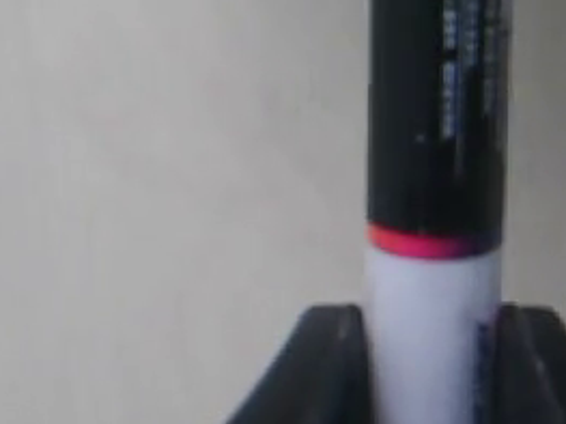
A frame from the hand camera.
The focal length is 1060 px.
(1) So is the spot at (257, 13) further from the camera than 22 cm, would you say? Answer in JSON.
Solution: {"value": false}
(2) Tell which is farther away: the spot at (444, 414) or the spot at (360, 190). Answer in JSON.
Solution: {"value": "spot at (360, 190)"}
(3) Give the depth of the spot at (465, 102) relative to the camera. I need it in cm. Answer in JSON.
Solution: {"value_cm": 9.6}
(4) how far away is the spot at (315, 20) from the camera in this shot
I need it in cm. Answer in JSON.
Solution: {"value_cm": 15.7}
(5) Is it the case that the spot at (444, 229) lies farther from the camera than the spot at (233, 61)? Answer in JSON.
Solution: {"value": false}
